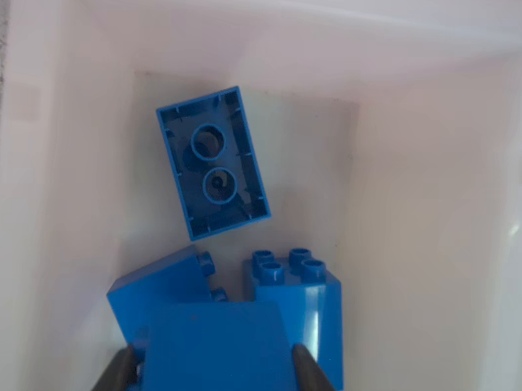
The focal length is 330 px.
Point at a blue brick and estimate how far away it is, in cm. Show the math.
Location: (206, 133)
Edges: (173, 174), (253, 153)
Size in pixels = sqrt((253 - 173)^2 + (174 - 153)^2) = 83 px
Real size: about 3.1 cm
Distance = focal length * real size / size in pixels = 330 * 3.1 / 83 = 12.3 cm
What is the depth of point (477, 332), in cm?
7.7
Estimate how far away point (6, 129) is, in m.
0.069
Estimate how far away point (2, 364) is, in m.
0.071
